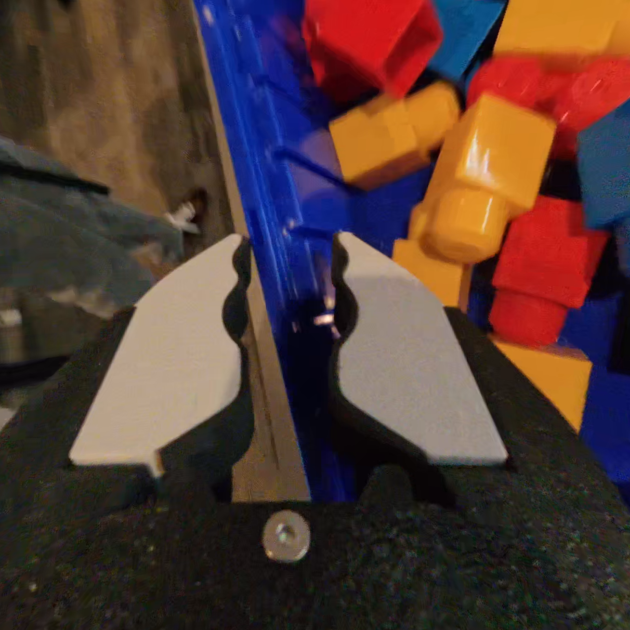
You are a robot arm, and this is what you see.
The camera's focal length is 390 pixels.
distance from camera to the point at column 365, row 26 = 147 mm
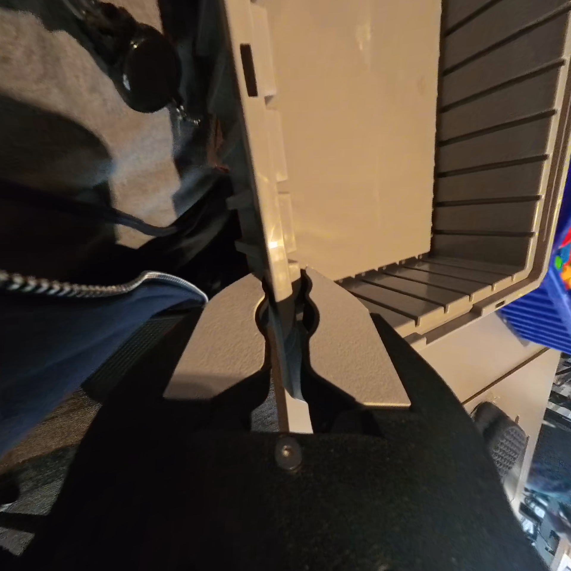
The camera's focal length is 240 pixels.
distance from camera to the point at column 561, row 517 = 1634 mm
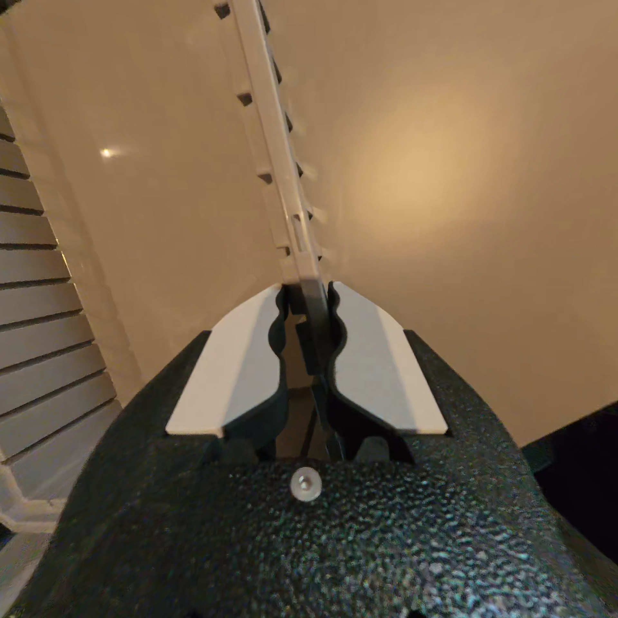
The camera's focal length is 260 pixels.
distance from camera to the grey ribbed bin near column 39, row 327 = 207 mm
